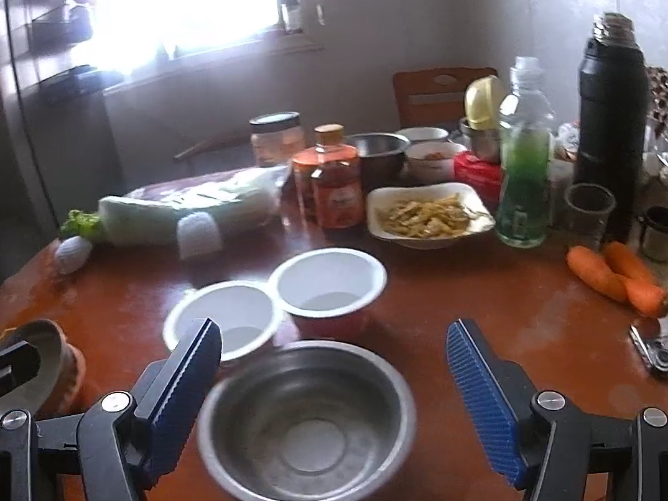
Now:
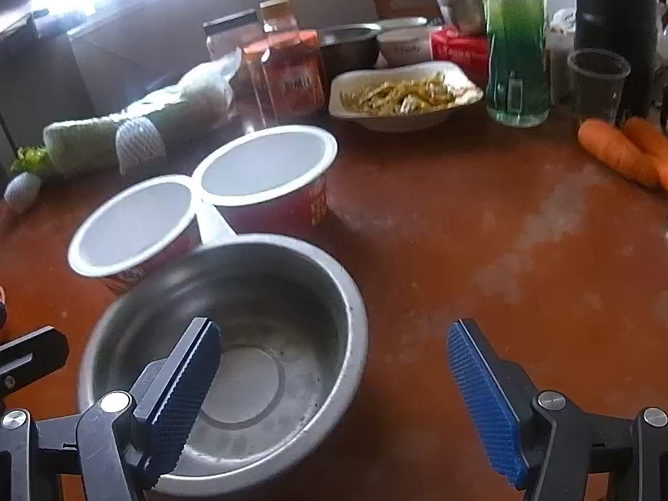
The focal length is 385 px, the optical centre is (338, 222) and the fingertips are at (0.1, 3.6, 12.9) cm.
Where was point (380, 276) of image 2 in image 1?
[413, 372]
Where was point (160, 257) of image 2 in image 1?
[253, 354]
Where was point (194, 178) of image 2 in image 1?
[271, 288]
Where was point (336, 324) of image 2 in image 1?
[390, 407]
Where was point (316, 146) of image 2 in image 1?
[368, 270]
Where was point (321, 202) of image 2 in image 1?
[369, 314]
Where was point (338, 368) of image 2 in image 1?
[394, 438]
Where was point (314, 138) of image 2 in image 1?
[366, 263]
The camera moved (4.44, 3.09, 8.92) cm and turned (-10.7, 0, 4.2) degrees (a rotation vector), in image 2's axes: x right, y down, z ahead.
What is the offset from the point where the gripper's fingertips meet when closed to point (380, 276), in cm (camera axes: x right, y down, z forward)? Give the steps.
Same point in image 1: (413, 372)
Lens distortion: too large to triangulate
Estimated depth ≈ 23.2 cm
Right of the camera = (x − centre x) × depth / focal length = (380 − 338) × 23.2 / 385 = 2.5 cm
Down from the camera = (y − centre y) × depth / focal length = (276 − 222) × 23.2 / 385 = 3.3 cm
Offset = (right, down, depth) − fingertips = (2.5, 3.3, 23.2) − (0.1, 3.6, 12.9) = (2.4, -0.3, 10.3) cm
Would the fingertips close on that exact spot? no
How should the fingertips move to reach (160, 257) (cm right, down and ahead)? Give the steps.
Same point in image 1: (253, 354)
Lens distortion: too large to triangulate
Estimated depth ≈ 20.7 cm
Right of the camera ≈ -10.4 cm
Down from the camera ≈ 2.1 cm
Offset = (right, down, depth) − fingertips = (-10.4, 2.1, 20.7) − (0.1, 3.6, 12.9) = (-10.5, -1.5, 7.8) cm
Would the fingertips close on that exact spot? no
